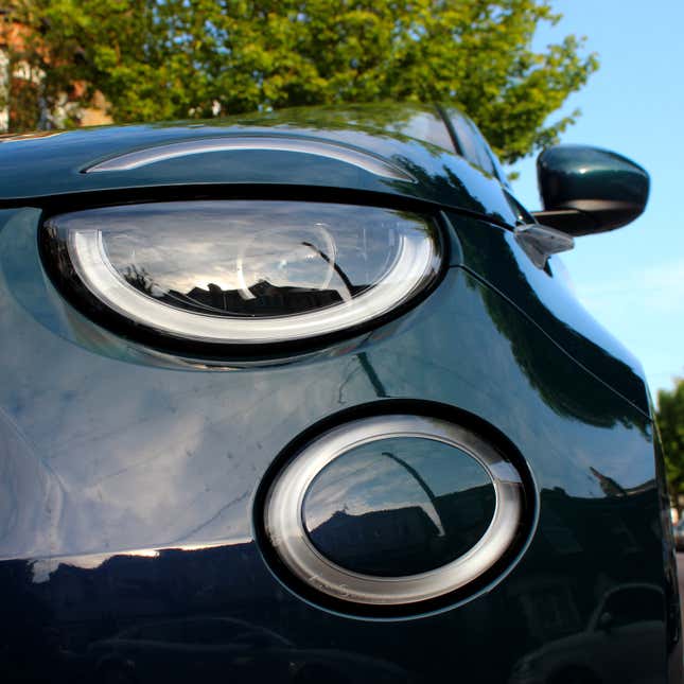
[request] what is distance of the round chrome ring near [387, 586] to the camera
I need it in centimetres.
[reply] 72.1
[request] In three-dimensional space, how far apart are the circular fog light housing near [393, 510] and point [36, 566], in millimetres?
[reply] 199
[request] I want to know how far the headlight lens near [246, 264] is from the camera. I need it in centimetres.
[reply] 79.7
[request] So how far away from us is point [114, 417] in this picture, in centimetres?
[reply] 73.3
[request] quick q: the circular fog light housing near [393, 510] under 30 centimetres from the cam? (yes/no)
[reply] no
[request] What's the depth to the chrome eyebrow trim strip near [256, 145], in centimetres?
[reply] 85.9
